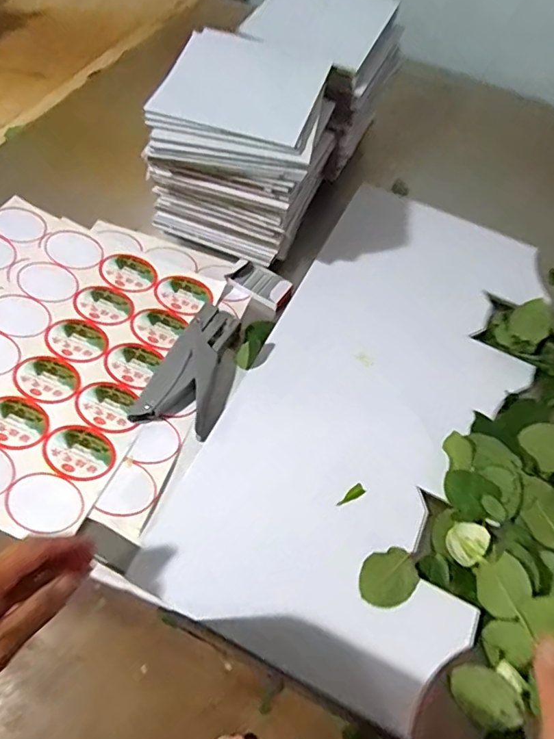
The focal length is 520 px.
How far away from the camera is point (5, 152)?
0.69 m

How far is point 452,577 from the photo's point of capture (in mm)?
472

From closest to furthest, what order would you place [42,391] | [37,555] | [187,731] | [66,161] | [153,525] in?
1. [37,555]
2. [153,525]
3. [42,391]
4. [66,161]
5. [187,731]

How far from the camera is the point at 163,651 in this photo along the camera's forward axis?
1.05 m

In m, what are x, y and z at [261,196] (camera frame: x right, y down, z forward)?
(-0.016, -0.181, 0.532)

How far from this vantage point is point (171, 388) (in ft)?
1.71

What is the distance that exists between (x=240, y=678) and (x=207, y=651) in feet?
0.27

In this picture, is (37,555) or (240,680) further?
(240,680)

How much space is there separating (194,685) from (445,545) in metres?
0.78

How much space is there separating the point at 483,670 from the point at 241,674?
74.3 centimetres

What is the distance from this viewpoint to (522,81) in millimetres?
1185

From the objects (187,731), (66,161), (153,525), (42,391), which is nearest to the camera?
(153,525)

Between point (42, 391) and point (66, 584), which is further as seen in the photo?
point (42, 391)

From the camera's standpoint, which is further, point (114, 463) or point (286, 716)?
point (286, 716)

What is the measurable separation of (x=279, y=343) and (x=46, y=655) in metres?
0.89

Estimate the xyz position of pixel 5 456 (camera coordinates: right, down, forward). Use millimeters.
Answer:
(-256, 81, 481)

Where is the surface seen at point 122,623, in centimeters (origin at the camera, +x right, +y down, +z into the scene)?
(-31.9, 52.1, 107.1)

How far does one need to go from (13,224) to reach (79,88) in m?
0.34

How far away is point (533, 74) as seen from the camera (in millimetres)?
1154

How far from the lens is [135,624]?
1.07m

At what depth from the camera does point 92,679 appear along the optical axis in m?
1.04

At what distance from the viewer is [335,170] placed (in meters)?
0.68

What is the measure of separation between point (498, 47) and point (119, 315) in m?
1.09
